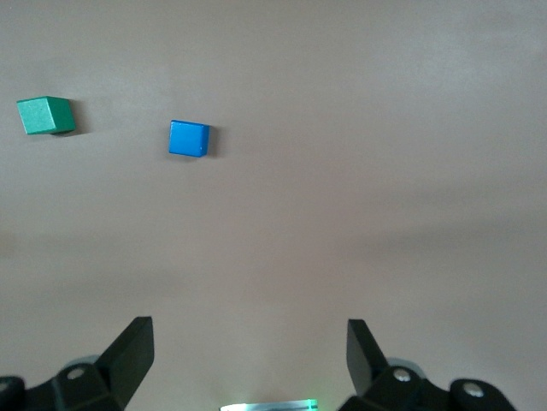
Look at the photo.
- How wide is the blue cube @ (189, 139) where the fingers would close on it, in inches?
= 2.4
